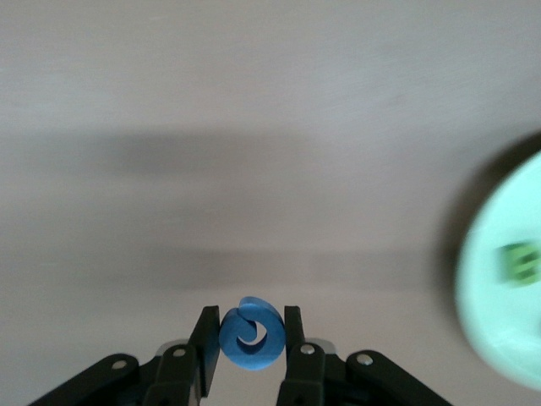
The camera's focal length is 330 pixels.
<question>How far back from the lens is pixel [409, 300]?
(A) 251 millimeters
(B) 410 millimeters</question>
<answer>A</answer>
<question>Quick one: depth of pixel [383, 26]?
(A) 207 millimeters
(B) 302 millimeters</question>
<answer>A</answer>
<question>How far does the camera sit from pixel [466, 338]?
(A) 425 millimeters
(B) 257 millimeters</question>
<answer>B</answer>
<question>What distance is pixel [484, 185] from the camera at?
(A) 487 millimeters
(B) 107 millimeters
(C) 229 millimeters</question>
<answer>C</answer>
